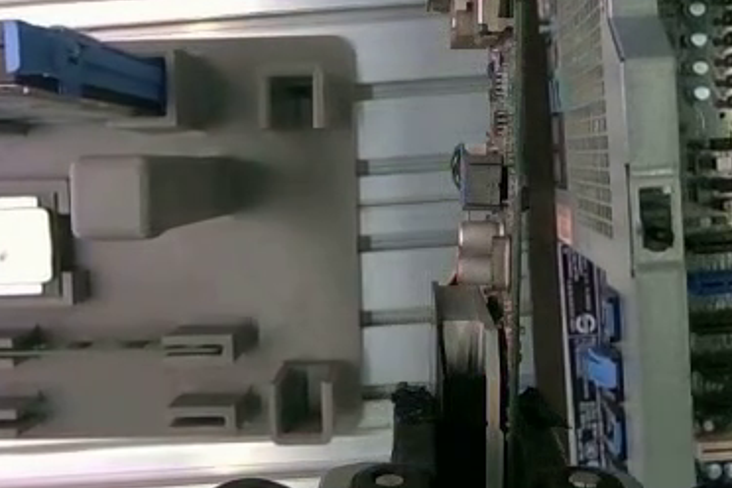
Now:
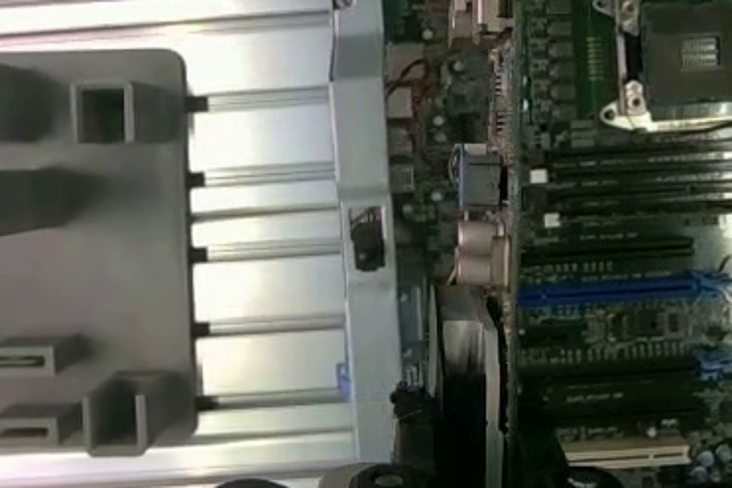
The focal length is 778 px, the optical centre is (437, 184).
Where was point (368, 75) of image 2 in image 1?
[655, 56]
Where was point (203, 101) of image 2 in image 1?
[369, 89]
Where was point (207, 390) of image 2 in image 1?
[373, 379]
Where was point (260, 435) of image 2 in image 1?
hidden
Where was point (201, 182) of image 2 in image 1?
[366, 170]
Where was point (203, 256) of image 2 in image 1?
[369, 245]
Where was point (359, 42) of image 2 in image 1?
[639, 22]
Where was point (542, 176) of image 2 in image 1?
[728, 163]
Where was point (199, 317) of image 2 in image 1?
[366, 306]
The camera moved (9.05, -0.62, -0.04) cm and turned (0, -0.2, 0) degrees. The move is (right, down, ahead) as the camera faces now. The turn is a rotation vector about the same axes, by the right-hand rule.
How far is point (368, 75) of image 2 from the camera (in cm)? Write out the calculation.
In image 1: (655, 56)
Lens distortion: small
With the camera's turn undone = (655, 56) rotated by (0, 0.2, 0) degrees = (658, 56)
Parallax in x = 658 − 368 = 290 px
Pixels from centre = 658 − 437 = 221 px
Depth = (focal length × move right − pixels from centre × move ahead) ÷ parallax = (778 × 9.05 − 221 × (-0.04)) ÷ 290 = (7040.9 − (-8.84)) ÷ 290 = 7049.74 ÷ 290 = 24.3 cm
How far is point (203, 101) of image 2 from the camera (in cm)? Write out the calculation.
In image 1: (369, 89)
Lens distortion: small
With the camera's turn undone = (369, 89) rotated by (0, 0.2, 0) degrees = (372, 89)
Parallax in x = 372 − 203 = 169 px
Pixels from centre = 372 − 437 = -65 px
Depth = (focal length × move right − pixels from centre × move ahead) ÷ parallax = (778 × 9.05 − (-65) × (-0.04)) ÷ 169 = (7040.9 − 2.6) ÷ 169 = 7038.3 ÷ 169 = 41.6 cm
